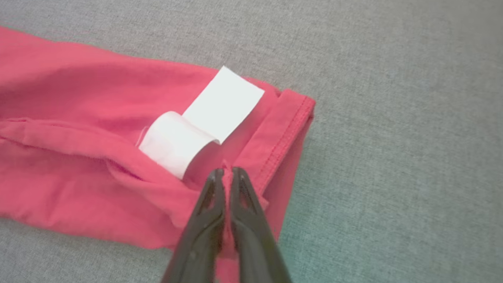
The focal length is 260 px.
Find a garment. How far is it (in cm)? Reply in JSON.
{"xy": [38, 107], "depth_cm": 16.6}
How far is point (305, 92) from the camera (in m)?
0.18
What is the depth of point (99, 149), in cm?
13.5
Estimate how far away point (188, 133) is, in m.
0.12
